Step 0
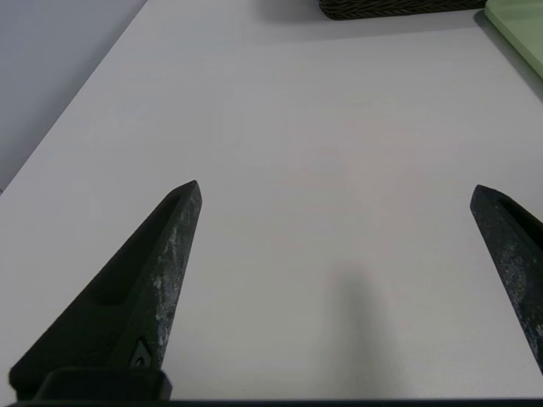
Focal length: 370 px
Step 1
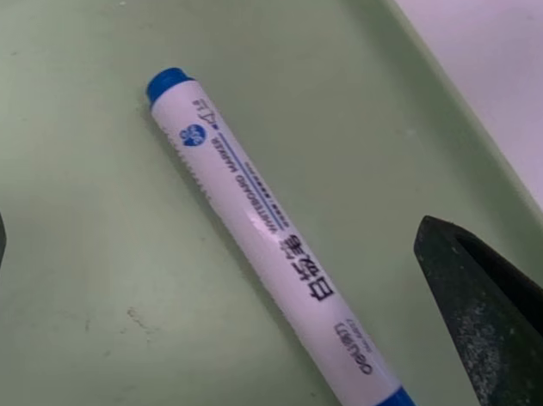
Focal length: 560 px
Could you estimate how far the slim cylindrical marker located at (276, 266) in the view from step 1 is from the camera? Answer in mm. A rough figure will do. 147 mm
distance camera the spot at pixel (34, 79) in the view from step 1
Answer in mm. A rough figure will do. 172 mm
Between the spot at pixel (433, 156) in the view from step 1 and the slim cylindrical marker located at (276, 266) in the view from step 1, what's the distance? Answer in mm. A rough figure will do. 61 mm
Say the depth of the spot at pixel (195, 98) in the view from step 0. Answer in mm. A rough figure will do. 343 mm
